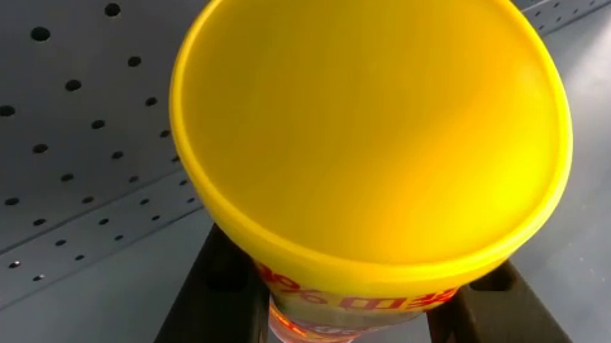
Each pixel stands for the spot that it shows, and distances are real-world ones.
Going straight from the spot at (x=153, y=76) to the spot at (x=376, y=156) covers 15.9 centimetres.
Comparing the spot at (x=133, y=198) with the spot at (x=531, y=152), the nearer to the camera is the spot at (x=531, y=152).
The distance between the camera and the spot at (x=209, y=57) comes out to 6.7 centimetres.
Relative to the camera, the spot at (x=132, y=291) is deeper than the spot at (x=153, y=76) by 5.7 centimetres.
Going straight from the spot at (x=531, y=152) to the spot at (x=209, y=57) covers 5.3 centimetres.
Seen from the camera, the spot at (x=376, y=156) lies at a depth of 6.2 centimetres.
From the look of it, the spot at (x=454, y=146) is 6.3 centimetres from the camera.
